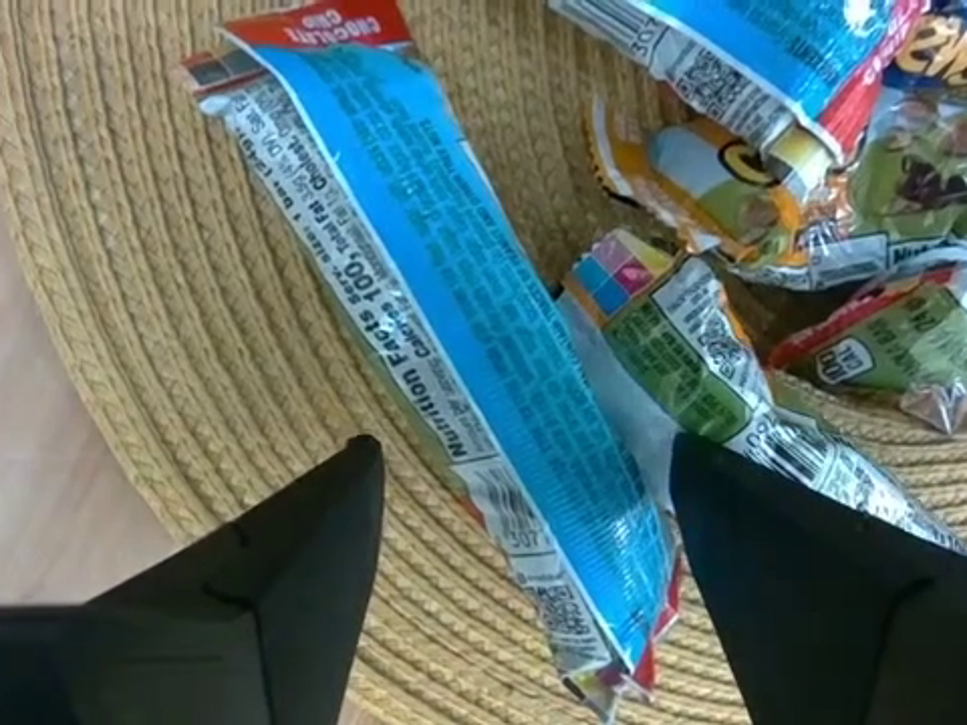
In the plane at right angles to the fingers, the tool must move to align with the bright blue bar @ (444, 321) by 1.6 cm left and 2.8 cm up.
